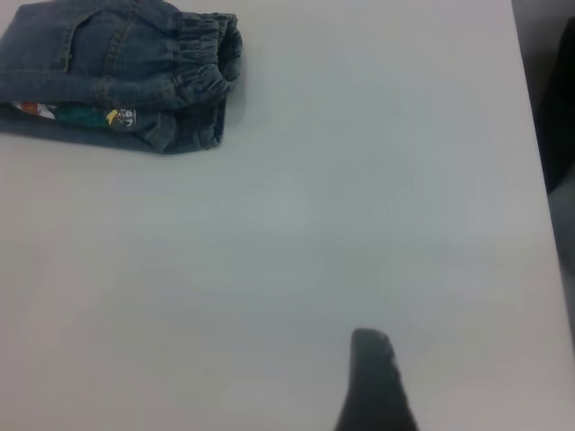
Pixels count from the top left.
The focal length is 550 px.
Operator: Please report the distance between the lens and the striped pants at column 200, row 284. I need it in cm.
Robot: not in the image
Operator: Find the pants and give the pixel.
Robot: column 107, row 62
